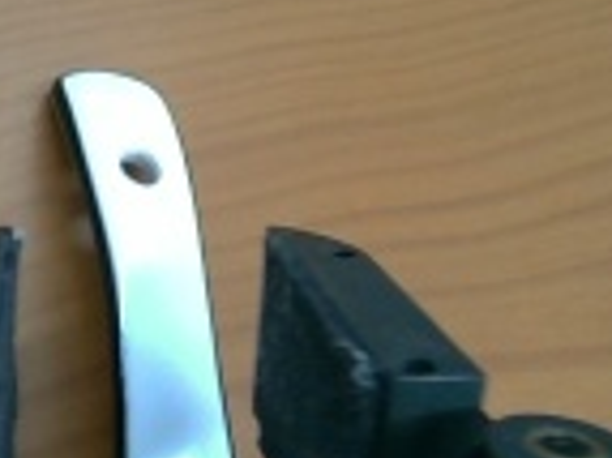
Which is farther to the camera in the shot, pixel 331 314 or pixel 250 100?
pixel 250 100

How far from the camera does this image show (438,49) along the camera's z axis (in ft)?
0.606

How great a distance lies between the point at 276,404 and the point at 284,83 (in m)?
0.072

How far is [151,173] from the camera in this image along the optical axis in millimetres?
123

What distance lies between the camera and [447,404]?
3.15 inches

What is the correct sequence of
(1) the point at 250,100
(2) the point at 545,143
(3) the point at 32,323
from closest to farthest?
1. (3) the point at 32,323
2. (1) the point at 250,100
3. (2) the point at 545,143

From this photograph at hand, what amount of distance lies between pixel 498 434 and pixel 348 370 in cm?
1.3

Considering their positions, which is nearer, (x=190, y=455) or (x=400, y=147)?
(x=190, y=455)

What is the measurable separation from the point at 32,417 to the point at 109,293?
0.020m

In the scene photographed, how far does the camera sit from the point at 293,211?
15.0cm

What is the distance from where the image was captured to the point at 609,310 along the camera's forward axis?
0.188 metres

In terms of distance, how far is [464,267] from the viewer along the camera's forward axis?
0.548 feet

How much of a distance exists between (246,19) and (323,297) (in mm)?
80

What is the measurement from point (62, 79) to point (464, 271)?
0.249 feet

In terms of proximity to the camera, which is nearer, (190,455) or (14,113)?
(190,455)

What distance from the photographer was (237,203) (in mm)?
145

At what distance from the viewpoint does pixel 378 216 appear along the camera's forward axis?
159 mm

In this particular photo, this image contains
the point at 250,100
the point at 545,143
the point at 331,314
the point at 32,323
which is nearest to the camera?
the point at 331,314

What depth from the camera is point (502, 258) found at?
174mm

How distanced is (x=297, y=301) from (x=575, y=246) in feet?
0.344

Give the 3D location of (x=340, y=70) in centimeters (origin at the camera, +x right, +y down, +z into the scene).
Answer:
(0.5, -2.7, 16.7)

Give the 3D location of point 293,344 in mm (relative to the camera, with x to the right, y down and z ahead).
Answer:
(-2, 12, 96)

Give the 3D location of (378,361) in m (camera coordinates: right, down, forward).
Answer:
(0.006, 0.011, 0.081)
